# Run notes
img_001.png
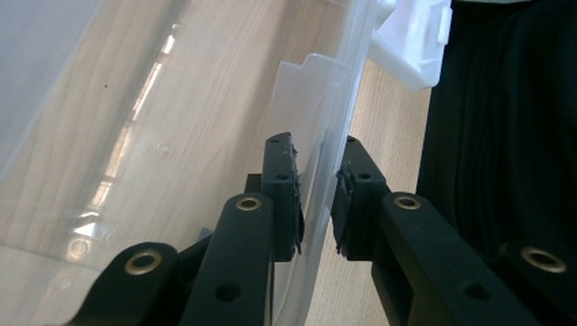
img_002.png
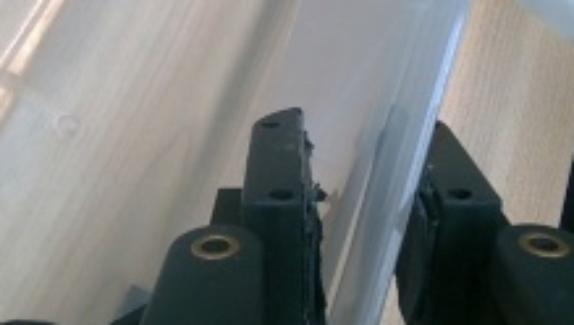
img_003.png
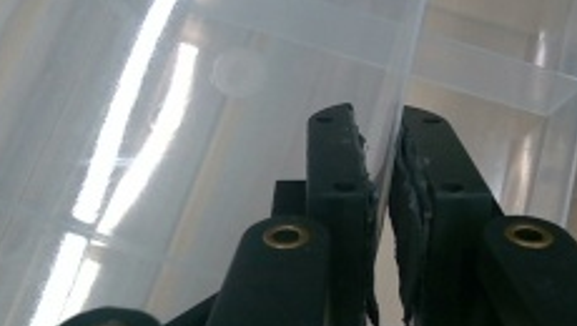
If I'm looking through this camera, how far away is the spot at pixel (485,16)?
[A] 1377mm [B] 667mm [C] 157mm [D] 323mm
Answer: [D] 323mm
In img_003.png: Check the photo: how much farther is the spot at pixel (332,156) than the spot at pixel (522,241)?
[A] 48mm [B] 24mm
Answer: [B] 24mm
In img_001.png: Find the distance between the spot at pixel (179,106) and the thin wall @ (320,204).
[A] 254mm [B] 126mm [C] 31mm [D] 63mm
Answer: [B] 126mm
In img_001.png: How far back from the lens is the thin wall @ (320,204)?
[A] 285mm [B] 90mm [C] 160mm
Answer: [B] 90mm
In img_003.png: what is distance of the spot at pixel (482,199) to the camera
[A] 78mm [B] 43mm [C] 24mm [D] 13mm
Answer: [A] 78mm
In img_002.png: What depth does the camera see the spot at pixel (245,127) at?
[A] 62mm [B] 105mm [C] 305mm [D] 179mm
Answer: [D] 179mm
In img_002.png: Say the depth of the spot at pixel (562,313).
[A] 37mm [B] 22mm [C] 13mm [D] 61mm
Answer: [D] 61mm
